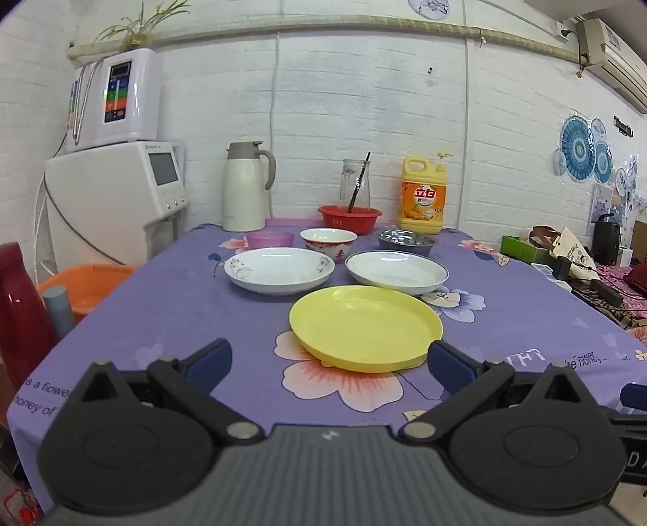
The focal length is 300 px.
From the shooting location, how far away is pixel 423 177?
85.2 cm

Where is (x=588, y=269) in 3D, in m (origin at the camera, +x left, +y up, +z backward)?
(-0.947, -0.001, -0.821)

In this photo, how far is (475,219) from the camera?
40.59 inches

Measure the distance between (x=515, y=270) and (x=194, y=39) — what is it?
3.814 ft

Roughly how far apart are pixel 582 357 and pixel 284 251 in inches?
20.32

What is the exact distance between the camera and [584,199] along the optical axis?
41.54 inches

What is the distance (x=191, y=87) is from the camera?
77.0 cm

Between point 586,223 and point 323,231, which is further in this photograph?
point 586,223

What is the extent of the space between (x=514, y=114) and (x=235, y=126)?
1025 mm

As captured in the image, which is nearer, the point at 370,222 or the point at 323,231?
the point at 323,231

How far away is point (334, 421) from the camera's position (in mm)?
222

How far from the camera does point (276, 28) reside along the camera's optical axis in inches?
28.28

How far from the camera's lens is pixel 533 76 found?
84.5cm

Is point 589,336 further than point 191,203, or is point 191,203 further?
point 191,203

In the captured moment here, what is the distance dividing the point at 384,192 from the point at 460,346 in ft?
2.378

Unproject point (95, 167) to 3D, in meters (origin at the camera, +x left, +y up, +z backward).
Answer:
(0.651, 0.278, -0.596)

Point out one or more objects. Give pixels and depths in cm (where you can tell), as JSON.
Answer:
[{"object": "yellow plate", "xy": [364, 326], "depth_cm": 36.4}, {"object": "pink bowl", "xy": [270, 239]}, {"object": "metal bowl", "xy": [407, 241]}, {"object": "glass pitcher", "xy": [352, 181]}, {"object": "red basket", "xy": [350, 219], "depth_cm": 79.1}, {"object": "red-patterned bowl", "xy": [328, 242]}]

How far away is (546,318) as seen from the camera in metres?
0.387
